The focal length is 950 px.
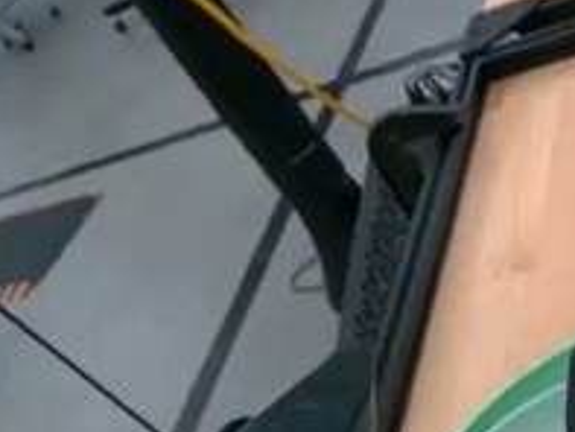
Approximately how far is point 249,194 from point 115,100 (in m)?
1.390

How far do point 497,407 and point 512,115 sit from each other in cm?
30.0

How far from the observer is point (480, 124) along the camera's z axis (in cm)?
68.1

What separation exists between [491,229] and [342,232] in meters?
1.269

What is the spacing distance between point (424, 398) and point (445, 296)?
77 mm

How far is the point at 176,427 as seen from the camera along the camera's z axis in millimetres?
2065

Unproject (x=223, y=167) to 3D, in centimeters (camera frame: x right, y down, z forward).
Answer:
(-18.6, -14.5, 293.2)

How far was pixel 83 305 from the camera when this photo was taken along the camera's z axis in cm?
273.0

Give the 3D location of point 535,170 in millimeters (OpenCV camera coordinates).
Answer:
(162, -29, 601)

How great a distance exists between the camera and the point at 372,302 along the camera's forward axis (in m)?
0.653

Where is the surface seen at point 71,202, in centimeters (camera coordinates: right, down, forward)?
(-72.8, -4.3, 334.9)

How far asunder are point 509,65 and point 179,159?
248.8 cm

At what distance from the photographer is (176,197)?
9.649ft

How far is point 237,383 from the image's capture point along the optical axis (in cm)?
206.5

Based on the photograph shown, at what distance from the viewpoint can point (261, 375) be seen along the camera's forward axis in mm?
2047

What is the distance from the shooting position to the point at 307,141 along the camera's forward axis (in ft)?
5.790

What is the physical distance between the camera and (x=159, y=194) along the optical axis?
3.023 m
